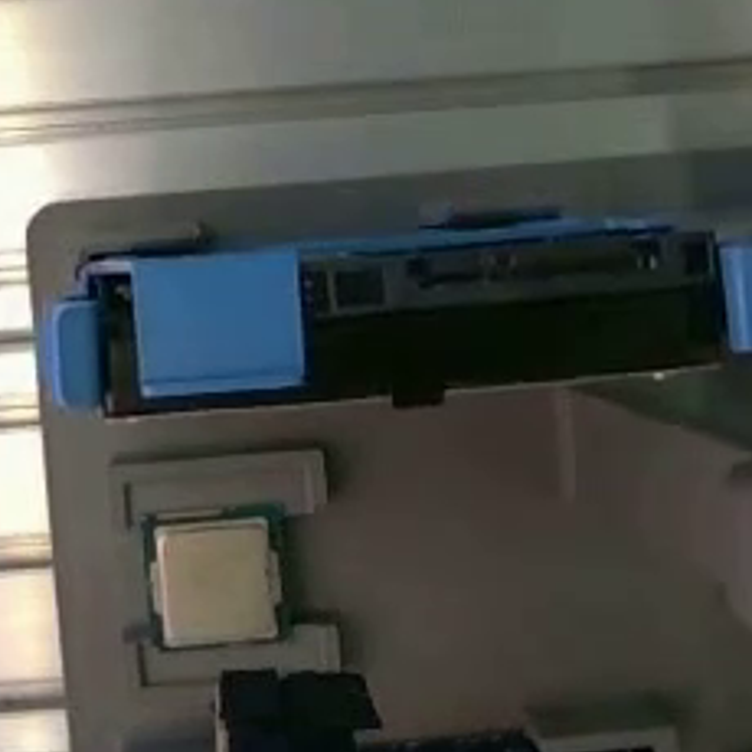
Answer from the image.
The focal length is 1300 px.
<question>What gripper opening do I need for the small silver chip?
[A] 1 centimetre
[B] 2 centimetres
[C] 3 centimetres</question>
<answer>C</answer>
